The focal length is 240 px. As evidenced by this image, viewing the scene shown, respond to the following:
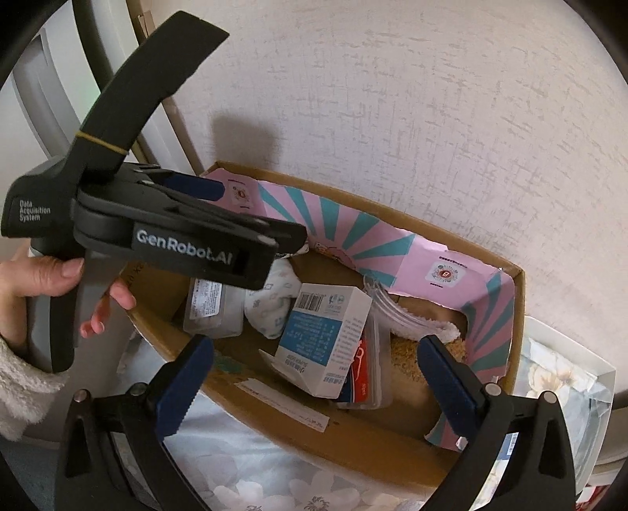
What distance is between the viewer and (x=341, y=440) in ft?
0.39

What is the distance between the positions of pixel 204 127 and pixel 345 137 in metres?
0.16

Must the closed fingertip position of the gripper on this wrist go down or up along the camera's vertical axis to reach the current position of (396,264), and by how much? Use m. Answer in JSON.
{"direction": "up", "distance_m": 0.037}

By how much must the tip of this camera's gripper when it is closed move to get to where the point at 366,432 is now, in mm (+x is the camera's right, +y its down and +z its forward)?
(38, 90, 18)

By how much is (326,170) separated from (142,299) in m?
0.21

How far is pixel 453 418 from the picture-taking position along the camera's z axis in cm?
6.5

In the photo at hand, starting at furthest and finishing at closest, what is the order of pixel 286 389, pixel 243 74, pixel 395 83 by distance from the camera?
pixel 286 389 > pixel 243 74 > pixel 395 83

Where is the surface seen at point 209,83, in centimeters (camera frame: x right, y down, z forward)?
(-9.6, -16.5, 15.4)

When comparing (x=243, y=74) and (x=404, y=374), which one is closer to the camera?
(x=243, y=74)

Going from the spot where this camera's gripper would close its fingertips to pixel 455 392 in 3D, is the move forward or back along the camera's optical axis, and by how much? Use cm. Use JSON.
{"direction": "back", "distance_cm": 6.1}

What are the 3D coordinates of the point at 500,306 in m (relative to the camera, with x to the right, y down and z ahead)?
(0.152, 0.033, 0.152)

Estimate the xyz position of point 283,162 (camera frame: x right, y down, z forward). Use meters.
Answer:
(-0.030, -0.094, 0.204)

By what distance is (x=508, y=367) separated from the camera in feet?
0.37

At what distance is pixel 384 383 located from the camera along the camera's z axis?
17.2 centimetres

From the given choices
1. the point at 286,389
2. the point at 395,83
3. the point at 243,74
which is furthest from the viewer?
the point at 286,389

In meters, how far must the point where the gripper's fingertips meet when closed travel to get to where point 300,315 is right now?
0.07

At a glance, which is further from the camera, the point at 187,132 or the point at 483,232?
the point at 187,132

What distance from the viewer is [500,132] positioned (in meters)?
0.09

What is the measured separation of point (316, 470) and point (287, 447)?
0.10 meters

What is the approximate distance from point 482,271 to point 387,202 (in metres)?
0.10

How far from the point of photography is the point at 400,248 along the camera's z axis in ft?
0.63

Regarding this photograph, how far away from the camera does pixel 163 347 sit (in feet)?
0.43

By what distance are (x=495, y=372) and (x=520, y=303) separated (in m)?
0.05

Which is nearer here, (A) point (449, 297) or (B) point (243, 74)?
(B) point (243, 74)

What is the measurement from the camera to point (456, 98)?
9.2 centimetres

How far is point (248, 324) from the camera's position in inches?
9.21

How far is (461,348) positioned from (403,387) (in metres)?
0.07
